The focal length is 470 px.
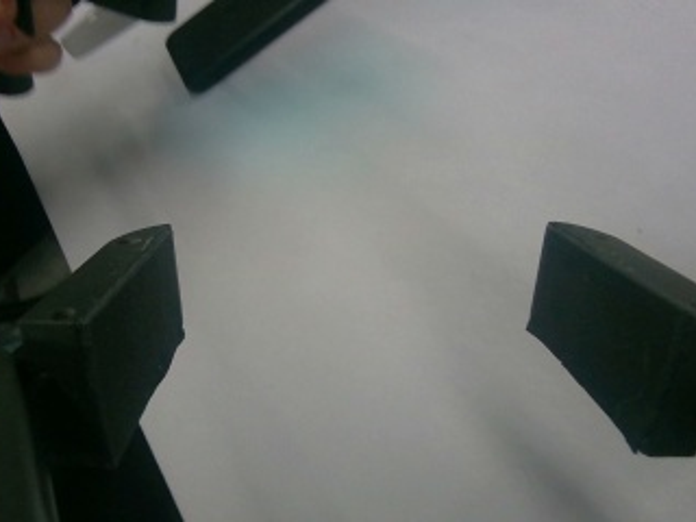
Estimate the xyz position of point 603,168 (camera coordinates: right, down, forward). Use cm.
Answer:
(9.3, -3.4, 17.7)

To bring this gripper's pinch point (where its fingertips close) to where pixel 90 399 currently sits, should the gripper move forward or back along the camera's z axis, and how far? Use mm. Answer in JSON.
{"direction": "back", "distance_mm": 46}

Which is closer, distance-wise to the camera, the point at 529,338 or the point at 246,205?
the point at 529,338

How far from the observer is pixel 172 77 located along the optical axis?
1.090 feet

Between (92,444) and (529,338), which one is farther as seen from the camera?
(529,338)

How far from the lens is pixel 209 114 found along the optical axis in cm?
29.2

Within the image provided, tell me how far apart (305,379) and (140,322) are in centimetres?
11.2

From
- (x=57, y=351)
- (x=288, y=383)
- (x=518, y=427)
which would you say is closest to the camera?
(x=57, y=351)

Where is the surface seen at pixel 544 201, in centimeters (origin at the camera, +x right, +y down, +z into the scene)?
(7.3, -2.2, 18.0)

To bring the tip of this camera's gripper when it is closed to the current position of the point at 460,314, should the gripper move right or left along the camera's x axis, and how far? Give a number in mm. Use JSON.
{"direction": "right", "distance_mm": 37}

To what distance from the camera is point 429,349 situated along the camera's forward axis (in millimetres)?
171

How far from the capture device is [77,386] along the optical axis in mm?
66

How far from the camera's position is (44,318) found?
2.52 inches

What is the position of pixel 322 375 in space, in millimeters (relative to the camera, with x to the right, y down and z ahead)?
(-10, 44, 183)

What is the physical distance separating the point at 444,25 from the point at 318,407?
0.656ft

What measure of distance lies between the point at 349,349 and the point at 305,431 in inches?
1.36

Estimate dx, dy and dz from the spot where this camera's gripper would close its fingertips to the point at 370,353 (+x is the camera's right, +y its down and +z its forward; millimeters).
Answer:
(6, 28, 67)

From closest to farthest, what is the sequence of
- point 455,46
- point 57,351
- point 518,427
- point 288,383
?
point 57,351 < point 518,427 < point 288,383 < point 455,46

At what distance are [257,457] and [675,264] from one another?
158mm

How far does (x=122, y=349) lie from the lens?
0.242ft

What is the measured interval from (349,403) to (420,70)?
164 millimetres

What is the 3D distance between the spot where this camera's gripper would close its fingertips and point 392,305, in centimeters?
7.4

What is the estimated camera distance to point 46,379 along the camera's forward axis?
0.066m

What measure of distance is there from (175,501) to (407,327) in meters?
0.115

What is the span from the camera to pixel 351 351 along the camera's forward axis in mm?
183

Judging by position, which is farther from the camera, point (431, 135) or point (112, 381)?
point (431, 135)

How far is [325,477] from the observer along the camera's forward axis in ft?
0.541
